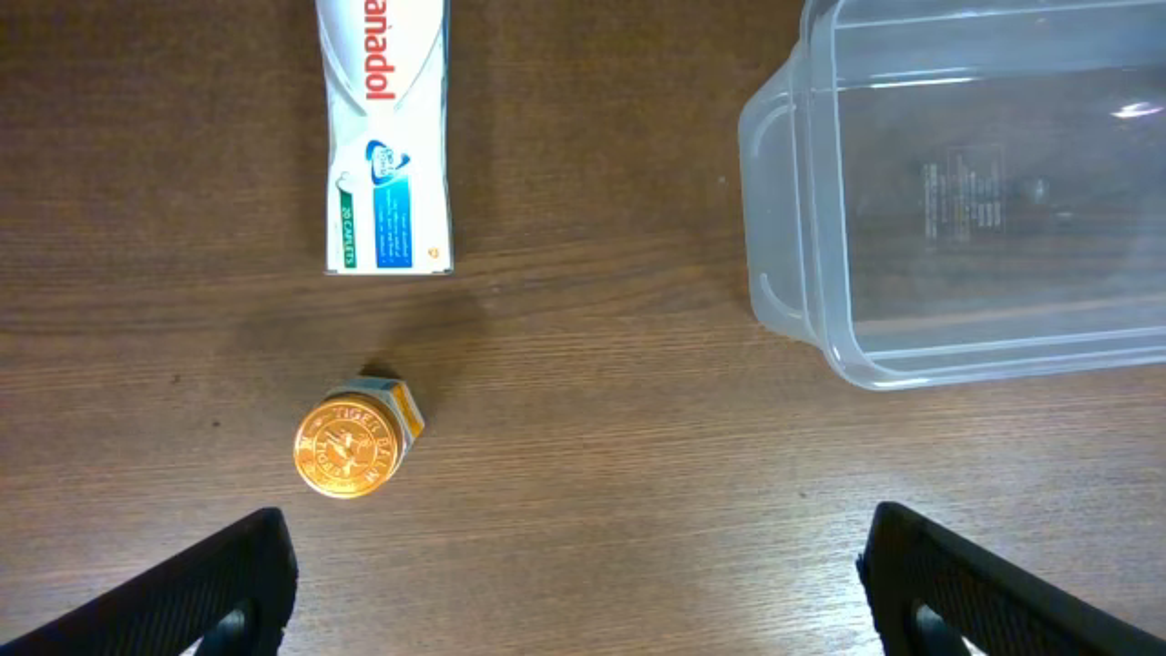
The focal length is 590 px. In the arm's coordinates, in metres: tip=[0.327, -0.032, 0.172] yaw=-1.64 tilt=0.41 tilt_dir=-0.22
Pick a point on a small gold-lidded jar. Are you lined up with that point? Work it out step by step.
Small gold-lidded jar: at (361, 427)
Where the gripper would land: (556, 382)
Offset right in the image ≈ -0.074 m
Offset up in the image ≈ -0.009 m
Image right, in the arm's axes = (cos(yaw), sin(yaw)) = (cos(-1.64), sin(-1.64)) = (-0.069, -0.998)
Image up, in the arm's axes = (-sin(yaw), cos(yaw)) = (0.998, -0.069)
Move = offset right × image right + offset up × image up = -0.074 × (-0.069, -0.998) + (-0.009) × (0.998, -0.069) = (-0.004, 0.074) m
Goal = tip + move = (0.327, -0.032) + (-0.004, 0.074) = (0.323, 0.042) m
Distance to move = √((-0.004)² + 0.074²) = 0.074 m
Lined up (within 0.02 m)? 0.074 ≥ 0.02, so no
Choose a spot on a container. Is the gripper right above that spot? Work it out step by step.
Container: at (953, 124)
Where the gripper would land: (556, 382)
Offset right in the image ≈ 0.192 m
Offset up in the image ≈ 0.127 m
Image right, in the arm's axes = (cos(yaw), sin(yaw)) = (cos(-1.64), sin(-1.64)) = (-0.069, -0.998)
Image up, in the arm's axes = (-sin(yaw), cos(yaw)) = (0.998, -0.069)
Move = offset right × image right + offset up × image up = 0.192 × (-0.069, -0.998) + 0.127 × (0.998, -0.069) = (0.113, -0.200) m
Goal = tip + move = (0.327, -0.032) + (0.113, -0.200) = (0.440, -0.232) m
Distance to move = √(0.113² + (-0.200)²) = 0.230 m
Lined up (within 0.02 m)? 0.230 ≥ 0.02, so no
